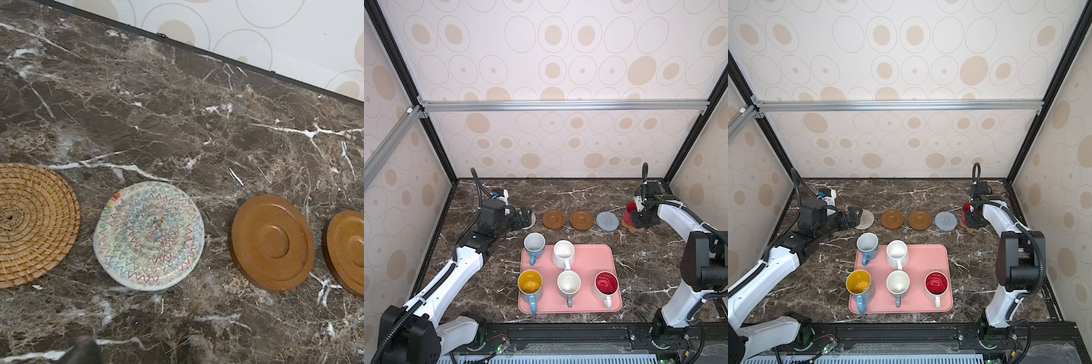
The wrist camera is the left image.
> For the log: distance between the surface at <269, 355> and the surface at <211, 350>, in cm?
About 6.2 cm
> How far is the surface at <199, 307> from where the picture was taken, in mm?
About 306 mm
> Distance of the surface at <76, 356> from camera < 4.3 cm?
No
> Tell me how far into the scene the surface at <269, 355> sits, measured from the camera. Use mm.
About 297 mm
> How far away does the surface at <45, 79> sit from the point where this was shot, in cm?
About 38.6 cm
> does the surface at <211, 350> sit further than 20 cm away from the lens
Yes
